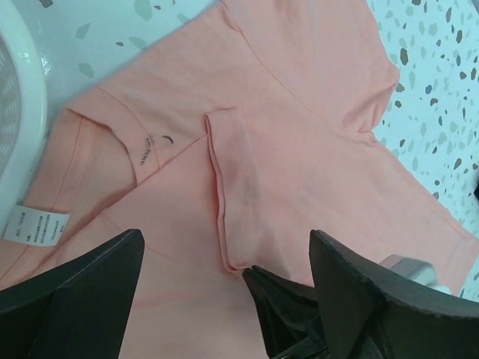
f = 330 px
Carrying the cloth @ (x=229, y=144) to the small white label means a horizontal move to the left in the frame.
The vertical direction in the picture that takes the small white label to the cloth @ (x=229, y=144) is up.
